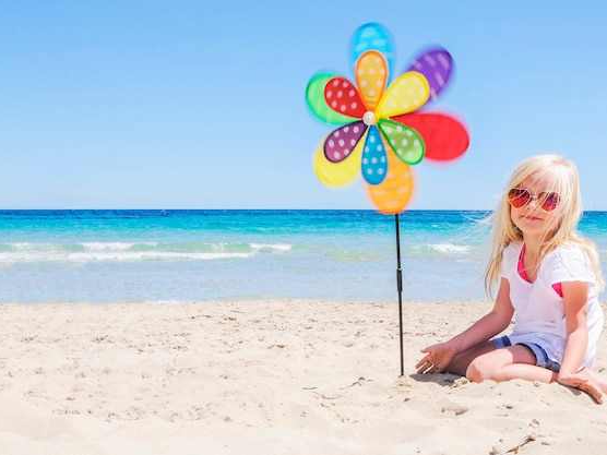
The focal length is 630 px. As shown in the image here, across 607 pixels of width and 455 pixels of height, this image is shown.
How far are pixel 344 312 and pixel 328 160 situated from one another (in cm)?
300

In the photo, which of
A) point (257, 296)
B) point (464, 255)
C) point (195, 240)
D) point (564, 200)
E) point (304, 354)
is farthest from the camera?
point (195, 240)

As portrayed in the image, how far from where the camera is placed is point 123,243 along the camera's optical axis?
1565 cm

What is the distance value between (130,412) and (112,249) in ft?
40.7

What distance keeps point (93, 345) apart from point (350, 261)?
24.3ft

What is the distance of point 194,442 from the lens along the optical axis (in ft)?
7.34

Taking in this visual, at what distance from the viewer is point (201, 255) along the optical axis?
12.8m

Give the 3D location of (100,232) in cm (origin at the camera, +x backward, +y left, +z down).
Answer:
(-1917, 610, 16)

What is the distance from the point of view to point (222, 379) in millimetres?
3110

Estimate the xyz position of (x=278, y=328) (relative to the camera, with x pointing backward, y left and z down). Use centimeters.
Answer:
(-479, 19, 77)

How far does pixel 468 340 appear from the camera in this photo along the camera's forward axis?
311 centimetres

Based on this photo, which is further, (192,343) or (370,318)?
(370,318)

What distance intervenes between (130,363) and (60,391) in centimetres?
55

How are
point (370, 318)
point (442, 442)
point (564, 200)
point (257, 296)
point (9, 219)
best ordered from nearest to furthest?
point (442, 442)
point (564, 200)
point (370, 318)
point (257, 296)
point (9, 219)

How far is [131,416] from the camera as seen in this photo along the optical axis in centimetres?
259

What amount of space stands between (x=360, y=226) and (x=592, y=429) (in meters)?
19.5

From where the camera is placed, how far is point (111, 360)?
3.62m

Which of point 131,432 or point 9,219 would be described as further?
point 9,219

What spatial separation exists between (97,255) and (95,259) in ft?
2.97

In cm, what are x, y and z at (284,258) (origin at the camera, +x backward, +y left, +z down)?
(-1221, 37, 59)

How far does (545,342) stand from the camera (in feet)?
9.21

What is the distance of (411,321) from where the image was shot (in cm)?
531
